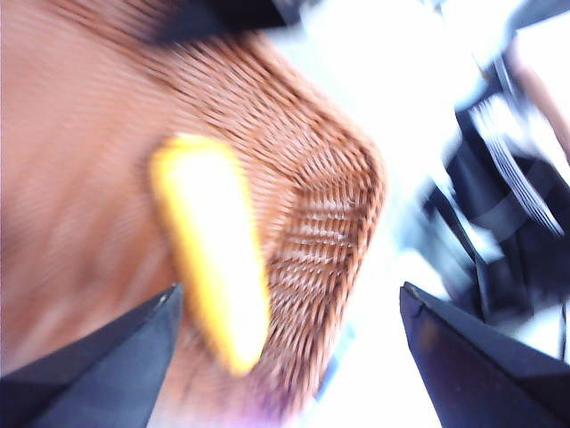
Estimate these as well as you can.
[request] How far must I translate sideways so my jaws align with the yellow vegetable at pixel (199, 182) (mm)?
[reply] Left: 59mm.
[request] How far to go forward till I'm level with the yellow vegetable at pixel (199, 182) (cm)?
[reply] Approx. 13.4cm.
